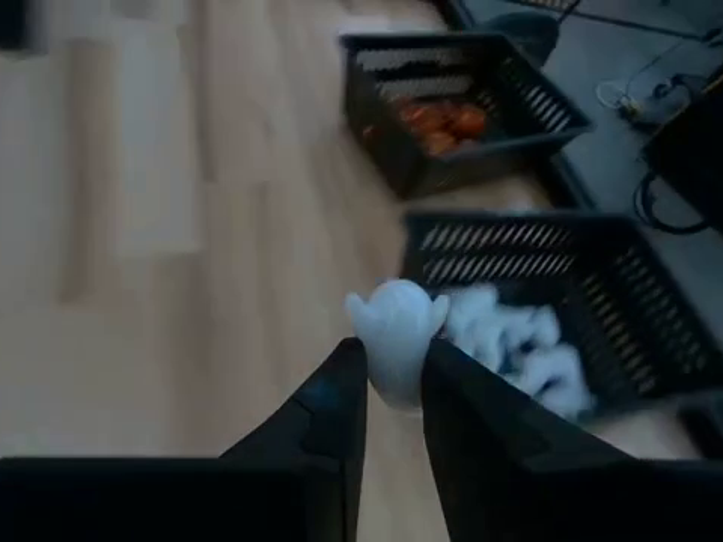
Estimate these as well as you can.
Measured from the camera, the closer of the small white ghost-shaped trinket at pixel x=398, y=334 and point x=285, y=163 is the small white ghost-shaped trinket at pixel x=398, y=334.
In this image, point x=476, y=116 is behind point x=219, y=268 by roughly 13.4 centimeters.
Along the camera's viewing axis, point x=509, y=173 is 36.1 centimeters out.
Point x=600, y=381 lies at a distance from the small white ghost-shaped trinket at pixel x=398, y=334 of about 21.5 centimeters.
